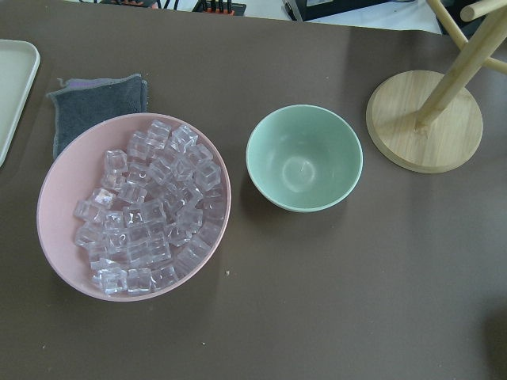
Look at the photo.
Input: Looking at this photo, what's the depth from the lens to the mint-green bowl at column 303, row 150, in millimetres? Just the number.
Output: 471
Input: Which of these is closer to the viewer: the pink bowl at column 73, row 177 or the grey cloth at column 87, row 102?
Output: pink bowl
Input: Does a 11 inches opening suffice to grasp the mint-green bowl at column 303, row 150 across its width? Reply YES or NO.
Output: YES
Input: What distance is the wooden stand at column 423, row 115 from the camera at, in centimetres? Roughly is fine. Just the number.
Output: 47
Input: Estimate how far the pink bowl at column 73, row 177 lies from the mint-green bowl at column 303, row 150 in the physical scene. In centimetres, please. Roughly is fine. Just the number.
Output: 28
